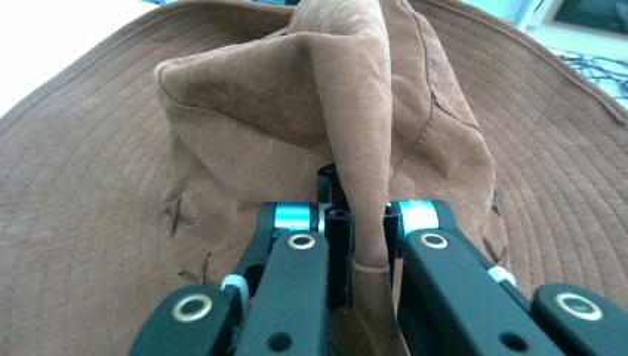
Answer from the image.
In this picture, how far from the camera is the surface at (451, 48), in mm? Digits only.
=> 242
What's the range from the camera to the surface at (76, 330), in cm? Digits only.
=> 13.0
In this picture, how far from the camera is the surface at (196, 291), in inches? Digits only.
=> 2.3
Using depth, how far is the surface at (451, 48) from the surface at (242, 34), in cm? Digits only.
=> 15.6
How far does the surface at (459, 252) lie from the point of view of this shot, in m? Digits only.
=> 0.069
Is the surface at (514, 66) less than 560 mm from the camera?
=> Yes
